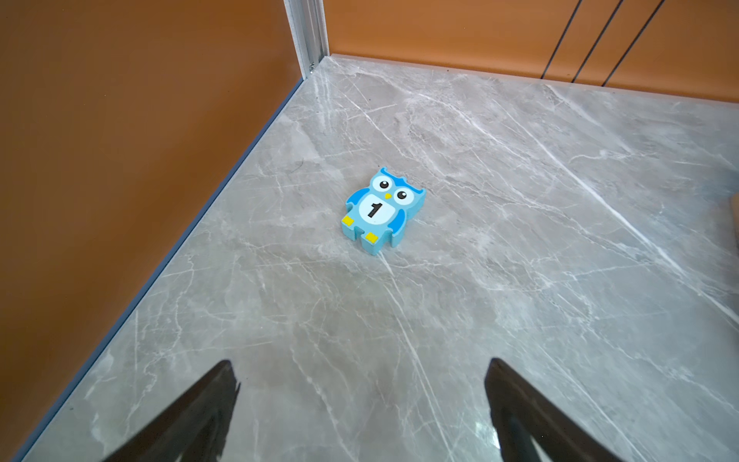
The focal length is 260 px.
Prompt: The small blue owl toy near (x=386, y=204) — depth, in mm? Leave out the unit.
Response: 217

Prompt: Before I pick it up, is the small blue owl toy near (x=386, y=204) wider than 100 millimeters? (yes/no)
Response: no

